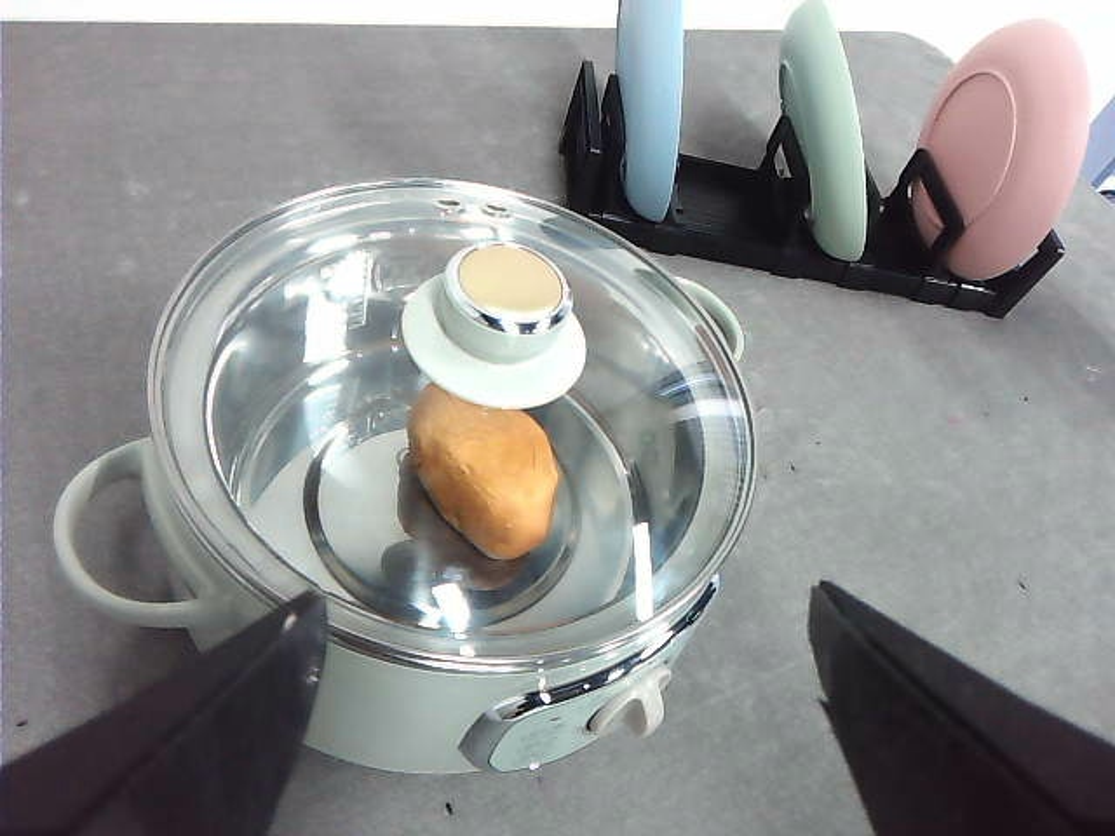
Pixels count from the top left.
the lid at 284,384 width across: 236mm
